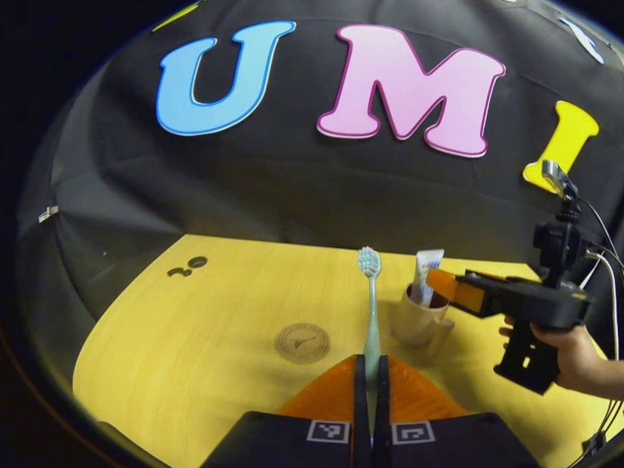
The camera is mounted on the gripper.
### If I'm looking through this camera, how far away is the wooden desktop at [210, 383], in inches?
I'd estimate 10.4 inches.

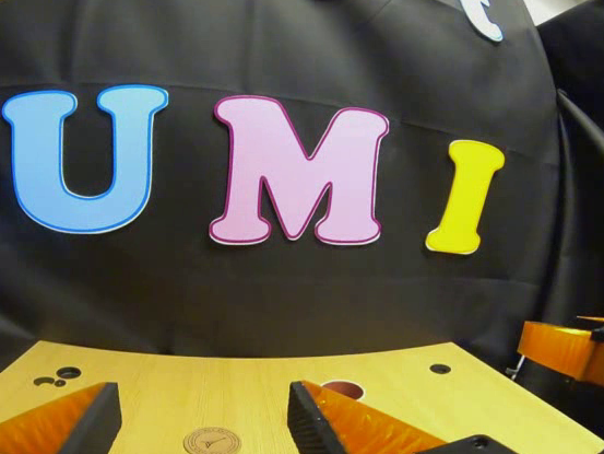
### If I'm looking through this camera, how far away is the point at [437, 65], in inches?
I'd estimate 27.8 inches.

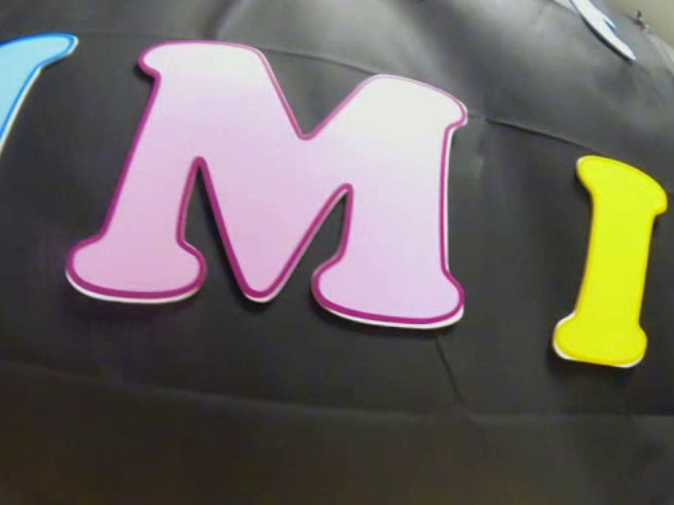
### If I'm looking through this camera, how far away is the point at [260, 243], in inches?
I'd estimate 14.2 inches.

